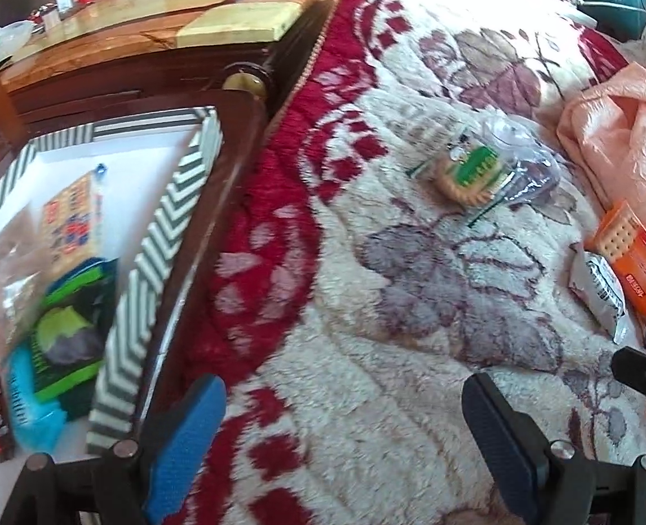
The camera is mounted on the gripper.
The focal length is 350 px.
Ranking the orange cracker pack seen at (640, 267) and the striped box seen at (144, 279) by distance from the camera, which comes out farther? orange cracker pack
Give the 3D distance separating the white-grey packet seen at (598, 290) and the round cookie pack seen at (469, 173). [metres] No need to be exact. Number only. 0.13
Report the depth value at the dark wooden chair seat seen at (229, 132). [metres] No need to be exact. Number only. 0.28
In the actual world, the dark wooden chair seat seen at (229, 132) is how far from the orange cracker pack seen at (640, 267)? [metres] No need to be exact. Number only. 0.38
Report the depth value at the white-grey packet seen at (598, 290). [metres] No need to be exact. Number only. 0.19
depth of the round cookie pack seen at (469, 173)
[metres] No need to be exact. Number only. 0.23
